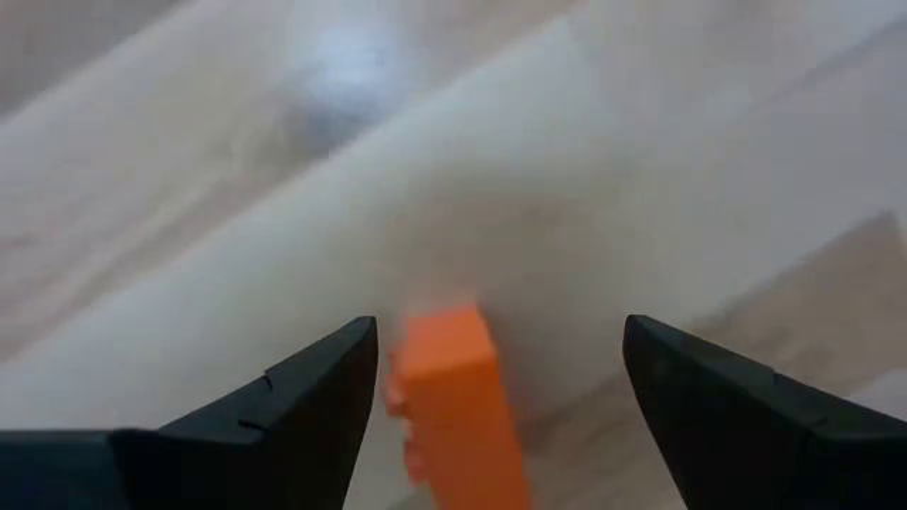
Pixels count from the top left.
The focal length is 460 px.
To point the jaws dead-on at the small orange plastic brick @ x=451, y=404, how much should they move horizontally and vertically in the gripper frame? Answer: left by 1.1cm, down by 0.3cm
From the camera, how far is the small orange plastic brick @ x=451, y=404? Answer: roughly 9.1cm
